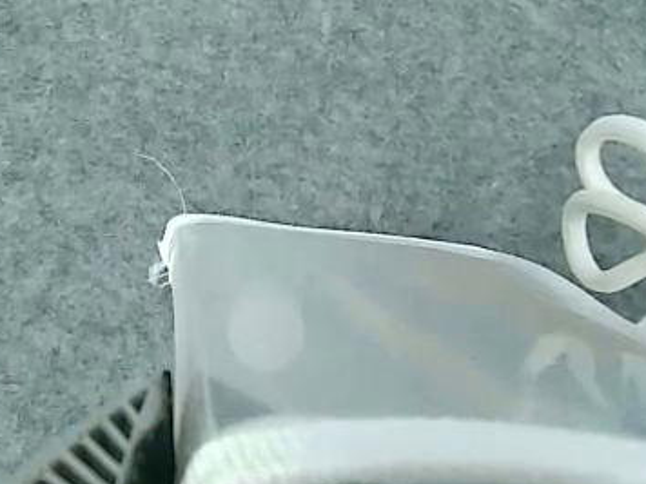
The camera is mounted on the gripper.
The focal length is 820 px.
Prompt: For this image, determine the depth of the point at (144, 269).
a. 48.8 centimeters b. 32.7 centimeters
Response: b. 32.7 centimeters

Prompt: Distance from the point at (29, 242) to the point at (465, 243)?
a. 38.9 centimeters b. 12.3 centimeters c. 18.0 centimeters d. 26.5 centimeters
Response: c. 18.0 centimeters

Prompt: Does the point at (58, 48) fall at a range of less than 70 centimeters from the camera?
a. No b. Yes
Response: b. Yes

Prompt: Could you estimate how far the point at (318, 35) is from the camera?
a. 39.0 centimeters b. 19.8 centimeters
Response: a. 39.0 centimeters

